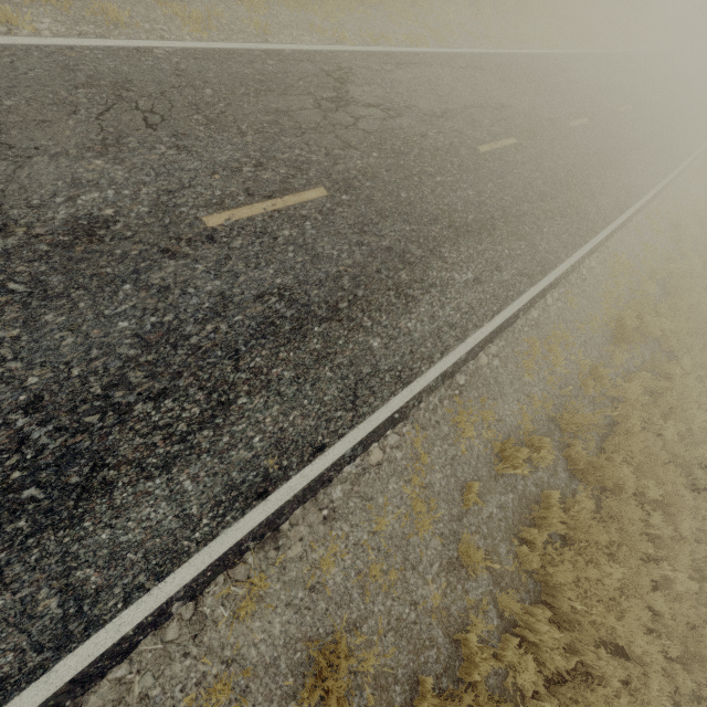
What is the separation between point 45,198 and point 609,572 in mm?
9493

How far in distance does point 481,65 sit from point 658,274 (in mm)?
8513

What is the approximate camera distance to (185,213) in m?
4.88

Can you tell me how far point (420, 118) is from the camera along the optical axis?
8.38 m

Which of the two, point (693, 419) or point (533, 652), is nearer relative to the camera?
point (533, 652)

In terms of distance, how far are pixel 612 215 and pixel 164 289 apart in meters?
12.9

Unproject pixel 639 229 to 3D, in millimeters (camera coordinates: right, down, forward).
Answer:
(9517, -4142, 11781)

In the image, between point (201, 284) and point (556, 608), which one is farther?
point (556, 608)

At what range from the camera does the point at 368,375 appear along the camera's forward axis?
5.22 m

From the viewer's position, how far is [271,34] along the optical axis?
299 inches

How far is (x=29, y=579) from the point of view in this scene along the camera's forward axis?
3045 millimetres

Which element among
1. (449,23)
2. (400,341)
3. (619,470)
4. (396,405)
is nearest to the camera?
(396,405)

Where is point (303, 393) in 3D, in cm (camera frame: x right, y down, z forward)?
(-67, 53, 468)

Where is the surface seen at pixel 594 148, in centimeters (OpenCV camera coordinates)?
(845, -717, 1238)

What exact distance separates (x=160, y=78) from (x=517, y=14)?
1730cm

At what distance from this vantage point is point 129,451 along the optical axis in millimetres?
3658

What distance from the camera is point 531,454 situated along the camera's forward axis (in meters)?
5.90

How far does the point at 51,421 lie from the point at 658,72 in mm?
34026

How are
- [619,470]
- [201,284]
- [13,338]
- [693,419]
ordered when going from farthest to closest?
1. [693,419]
2. [619,470]
3. [201,284]
4. [13,338]

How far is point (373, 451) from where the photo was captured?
498cm

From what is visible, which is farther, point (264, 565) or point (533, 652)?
point (533, 652)

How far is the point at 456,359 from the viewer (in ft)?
20.1

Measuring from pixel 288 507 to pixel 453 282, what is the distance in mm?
4875
